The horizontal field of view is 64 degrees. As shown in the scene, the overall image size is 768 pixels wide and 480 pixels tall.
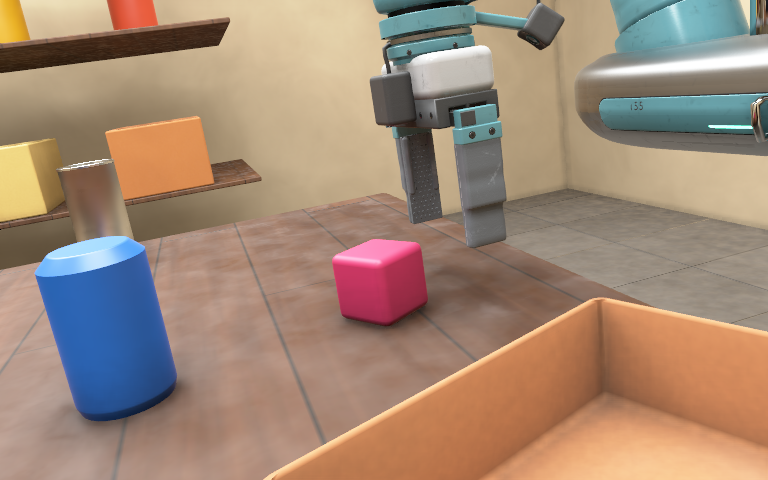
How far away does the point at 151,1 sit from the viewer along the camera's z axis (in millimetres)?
2554

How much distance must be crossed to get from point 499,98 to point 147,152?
100.67 inches

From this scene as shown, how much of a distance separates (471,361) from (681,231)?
3069 millimetres

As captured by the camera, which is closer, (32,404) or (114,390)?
(114,390)

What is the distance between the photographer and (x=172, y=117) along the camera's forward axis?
3534mm

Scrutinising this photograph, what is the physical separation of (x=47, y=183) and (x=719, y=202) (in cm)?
310.4

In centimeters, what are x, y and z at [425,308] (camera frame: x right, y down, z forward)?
(3.1, 5.0, 45.1)

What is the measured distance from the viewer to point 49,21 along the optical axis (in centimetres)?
325.8

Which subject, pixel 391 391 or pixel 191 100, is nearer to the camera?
pixel 391 391

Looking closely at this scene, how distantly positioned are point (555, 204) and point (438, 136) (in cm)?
88.6

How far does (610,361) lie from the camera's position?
11.28 inches

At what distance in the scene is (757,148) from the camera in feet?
1.990

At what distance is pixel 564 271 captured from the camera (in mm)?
485

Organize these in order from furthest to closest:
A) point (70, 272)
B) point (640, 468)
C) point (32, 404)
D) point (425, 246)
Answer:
point (425, 246), point (32, 404), point (70, 272), point (640, 468)

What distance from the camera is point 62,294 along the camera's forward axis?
33.3 cm

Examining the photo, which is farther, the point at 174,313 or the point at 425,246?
the point at 425,246

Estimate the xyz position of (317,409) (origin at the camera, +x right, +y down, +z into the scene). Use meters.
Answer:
(-0.036, 0.092, 0.332)

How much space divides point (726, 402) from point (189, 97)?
3637mm

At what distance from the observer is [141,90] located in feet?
11.343

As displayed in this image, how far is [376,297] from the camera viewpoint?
42.0 cm

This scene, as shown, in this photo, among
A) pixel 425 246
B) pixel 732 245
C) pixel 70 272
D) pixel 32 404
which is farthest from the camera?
pixel 732 245

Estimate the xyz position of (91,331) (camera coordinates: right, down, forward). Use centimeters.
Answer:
(-16.2, 5.1, 33.9)

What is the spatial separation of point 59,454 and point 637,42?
76.4 cm
